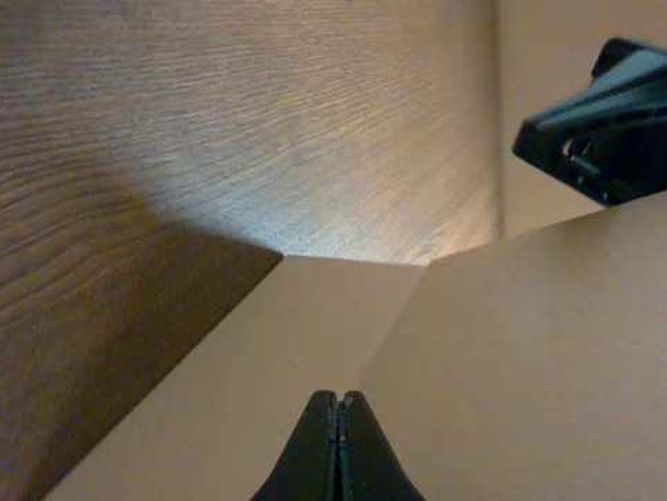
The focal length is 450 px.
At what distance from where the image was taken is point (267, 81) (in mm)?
270

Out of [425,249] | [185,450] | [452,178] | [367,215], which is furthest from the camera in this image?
[452,178]

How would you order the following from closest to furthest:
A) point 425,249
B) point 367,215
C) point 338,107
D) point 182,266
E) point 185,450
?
1. point 185,450
2. point 182,266
3. point 338,107
4. point 367,215
5. point 425,249

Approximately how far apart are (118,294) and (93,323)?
0.016m

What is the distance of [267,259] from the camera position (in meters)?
0.280

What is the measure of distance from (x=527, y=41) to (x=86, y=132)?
773 millimetres

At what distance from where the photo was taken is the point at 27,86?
16.2 centimetres

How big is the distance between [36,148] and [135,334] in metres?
0.087

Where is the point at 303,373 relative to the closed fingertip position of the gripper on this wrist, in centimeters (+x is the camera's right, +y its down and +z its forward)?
(-1.4, 1.5, 8.5)

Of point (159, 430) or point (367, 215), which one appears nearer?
point (159, 430)

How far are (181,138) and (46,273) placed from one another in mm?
87

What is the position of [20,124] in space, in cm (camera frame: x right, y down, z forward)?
(-11.1, -4.5, 16.1)

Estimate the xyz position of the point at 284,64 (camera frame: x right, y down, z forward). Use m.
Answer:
(-0.031, -0.116, 0.282)

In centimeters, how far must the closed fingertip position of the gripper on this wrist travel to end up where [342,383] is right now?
7.1

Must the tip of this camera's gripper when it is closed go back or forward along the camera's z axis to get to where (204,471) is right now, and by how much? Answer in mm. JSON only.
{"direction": "forward", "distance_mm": 60}

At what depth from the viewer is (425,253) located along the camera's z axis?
0.516 metres

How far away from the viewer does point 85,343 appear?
0.611 ft

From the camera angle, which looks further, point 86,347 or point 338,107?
point 338,107

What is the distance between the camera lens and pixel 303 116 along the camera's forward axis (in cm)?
30.2

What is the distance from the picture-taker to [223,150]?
243 millimetres

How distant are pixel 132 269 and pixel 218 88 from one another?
104mm

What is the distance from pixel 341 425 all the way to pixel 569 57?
0.830 meters

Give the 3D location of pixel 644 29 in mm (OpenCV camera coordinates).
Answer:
(469, -333, 663)

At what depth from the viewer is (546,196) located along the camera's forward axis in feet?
2.797

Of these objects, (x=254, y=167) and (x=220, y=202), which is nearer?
(x=220, y=202)

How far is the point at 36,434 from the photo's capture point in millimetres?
172

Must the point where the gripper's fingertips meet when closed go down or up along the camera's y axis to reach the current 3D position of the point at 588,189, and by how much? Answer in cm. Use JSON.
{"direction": "up", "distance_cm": 5.9}
